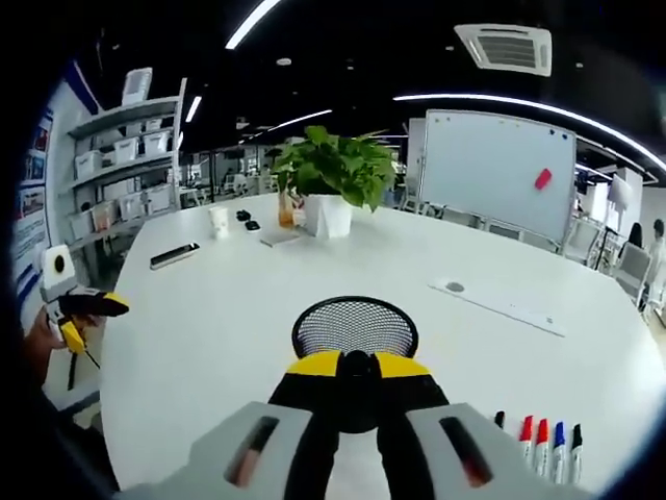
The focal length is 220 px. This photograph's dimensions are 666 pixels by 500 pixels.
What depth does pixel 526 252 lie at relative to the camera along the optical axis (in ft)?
1.932

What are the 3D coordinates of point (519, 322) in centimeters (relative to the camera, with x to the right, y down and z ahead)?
(29.2, 11.5, 27.5)

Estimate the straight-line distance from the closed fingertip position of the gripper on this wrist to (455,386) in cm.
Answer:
15.3

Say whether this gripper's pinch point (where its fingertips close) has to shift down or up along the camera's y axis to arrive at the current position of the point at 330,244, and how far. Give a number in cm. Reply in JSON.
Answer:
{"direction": "up", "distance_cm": 8.4}

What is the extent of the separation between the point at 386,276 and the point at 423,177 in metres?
0.995

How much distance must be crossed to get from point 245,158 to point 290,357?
5686 mm

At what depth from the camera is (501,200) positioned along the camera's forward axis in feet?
3.007

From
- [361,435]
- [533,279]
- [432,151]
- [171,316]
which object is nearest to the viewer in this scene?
[361,435]

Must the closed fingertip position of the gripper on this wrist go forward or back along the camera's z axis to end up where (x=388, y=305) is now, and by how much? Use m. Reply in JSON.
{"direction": "forward", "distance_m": 0.047}

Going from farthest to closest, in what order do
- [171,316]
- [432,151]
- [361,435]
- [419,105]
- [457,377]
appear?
[419,105] > [432,151] > [171,316] > [457,377] > [361,435]

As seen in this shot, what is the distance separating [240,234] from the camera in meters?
0.671

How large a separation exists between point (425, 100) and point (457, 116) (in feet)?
11.534

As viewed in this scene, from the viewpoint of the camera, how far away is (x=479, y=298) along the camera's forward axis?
351 millimetres

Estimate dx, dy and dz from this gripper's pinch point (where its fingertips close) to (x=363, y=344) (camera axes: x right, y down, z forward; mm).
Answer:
(2, 19, 44)

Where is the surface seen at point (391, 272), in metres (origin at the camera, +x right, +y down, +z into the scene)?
(0.091, 0.036, 0.448)

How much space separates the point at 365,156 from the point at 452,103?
14.268 feet

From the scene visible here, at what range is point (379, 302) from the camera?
7.03 inches

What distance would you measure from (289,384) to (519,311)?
41.1 centimetres

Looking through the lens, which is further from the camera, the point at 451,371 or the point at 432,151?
the point at 432,151

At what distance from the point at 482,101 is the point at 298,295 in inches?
178.21

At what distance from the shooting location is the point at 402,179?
4306 mm

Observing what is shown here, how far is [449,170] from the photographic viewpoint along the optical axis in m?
1.078

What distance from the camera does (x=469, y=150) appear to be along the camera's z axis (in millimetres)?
959

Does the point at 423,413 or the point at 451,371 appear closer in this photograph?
the point at 423,413

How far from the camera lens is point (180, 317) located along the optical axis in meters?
0.270

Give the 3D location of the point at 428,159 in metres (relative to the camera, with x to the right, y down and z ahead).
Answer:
(0.473, -0.560, 1.147)

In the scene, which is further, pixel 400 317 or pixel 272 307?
pixel 272 307
